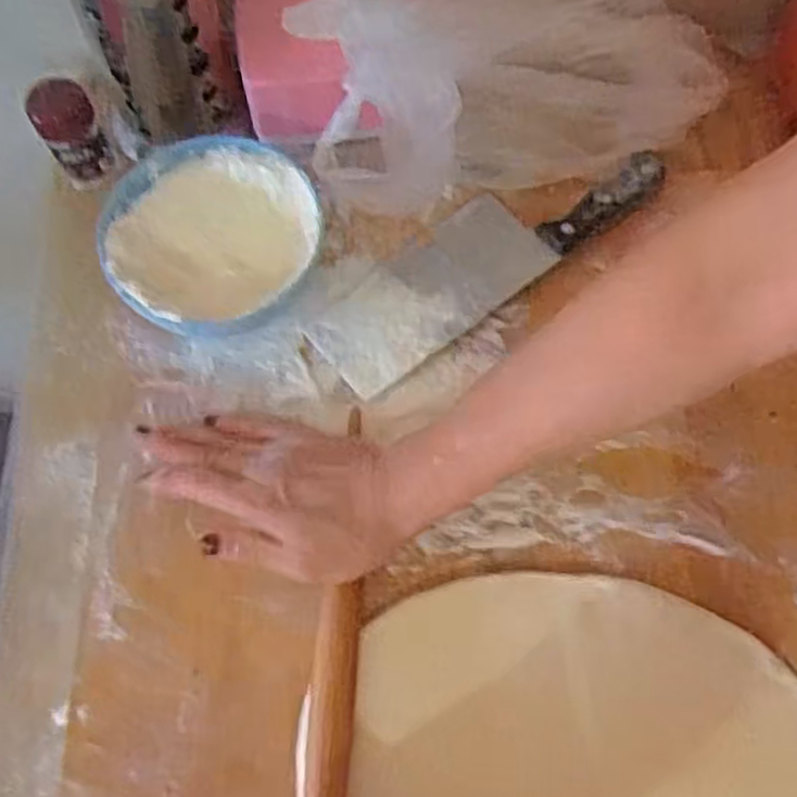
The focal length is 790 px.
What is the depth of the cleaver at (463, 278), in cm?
58.2
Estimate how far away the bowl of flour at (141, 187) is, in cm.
55.5
